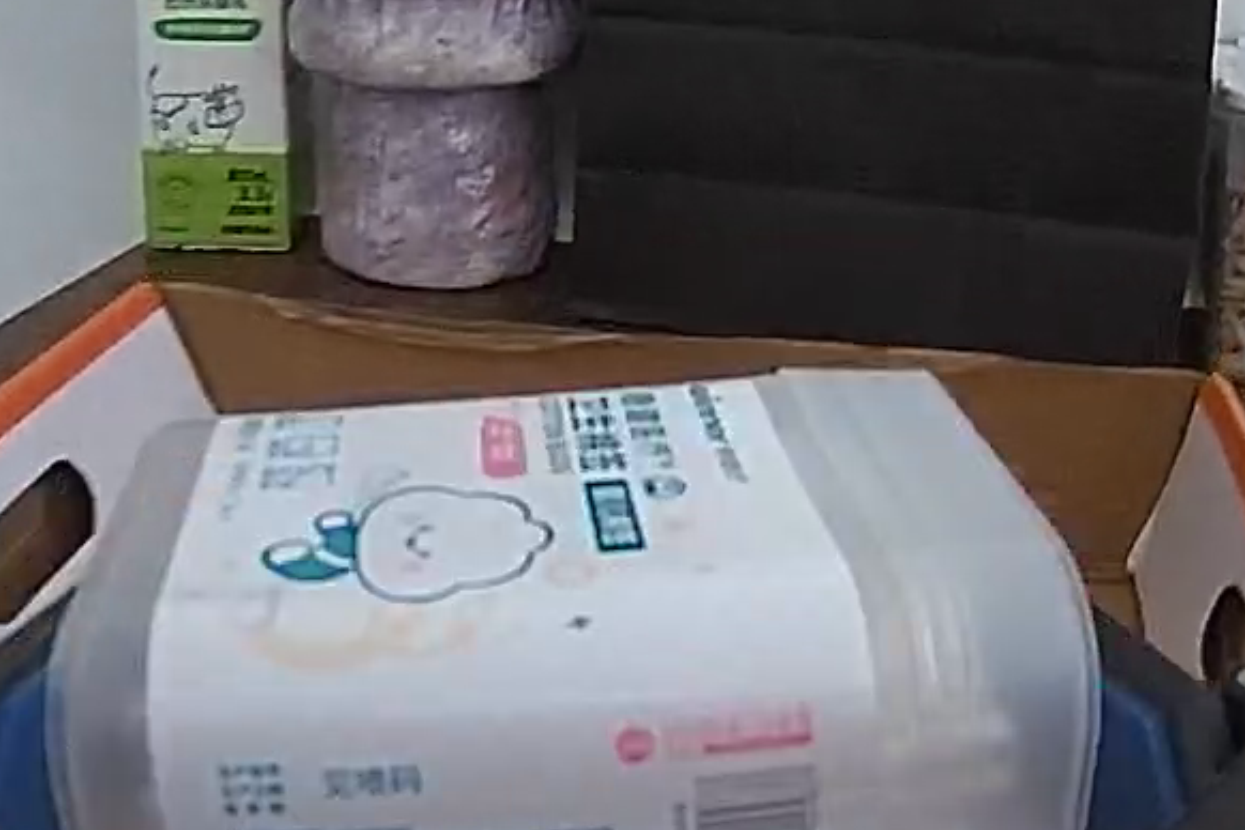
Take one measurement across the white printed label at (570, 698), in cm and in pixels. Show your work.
Real span ≈ 5.0 cm
Edge pixels: (150, 729), (873, 677)
Apparent span = √((873 − 150)² + (729 − 677)²) = 725 px
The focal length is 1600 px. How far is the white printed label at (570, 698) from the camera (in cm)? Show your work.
Distance = focal length × real span / apparent span = 1600 × 5.0 / 725 = 11.0 cm
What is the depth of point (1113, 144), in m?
0.593
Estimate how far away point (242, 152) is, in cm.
73.6
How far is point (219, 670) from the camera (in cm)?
10.5
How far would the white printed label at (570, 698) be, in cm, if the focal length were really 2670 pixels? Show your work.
Distance = focal length × real span / apparent span = 2670 × 5.0 / 725 = 18.4 cm
